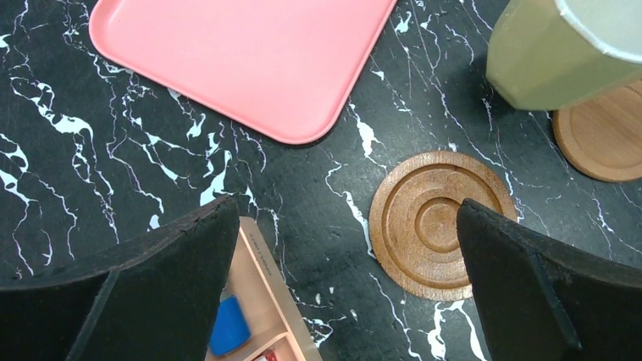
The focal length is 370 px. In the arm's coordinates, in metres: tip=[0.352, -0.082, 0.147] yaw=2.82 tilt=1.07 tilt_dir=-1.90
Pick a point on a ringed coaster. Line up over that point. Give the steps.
Ringed coaster: pixel (440, 224)
Going straight down, the gripper lands at: (347, 217)
Gap right in the picture ≈ 0.069 m
Gap up in the picture ≈ -0.005 m
Picture right, in the arm's axes = (cos(yaw), sin(yaw)) = (cos(2.82), sin(2.82)) = (-0.949, 0.316)
Picture up, in the arm's axes = (-sin(yaw), cos(yaw)) = (-0.316, -0.949)
Move = gap right × picture right + gap up × picture up = 0.069 × (-0.949, 0.316) + (-0.005) × (-0.316, -0.949) = (-0.064, 0.027) m
Target = tip + move = (0.352, -0.082) + (-0.064, 0.027) = (0.288, -0.055) m
Distance to move = √((-0.064)² + 0.027²) = 0.069 m
Lined up before the move (within 0.02 m)? 0.069 ≥ 0.02, so no
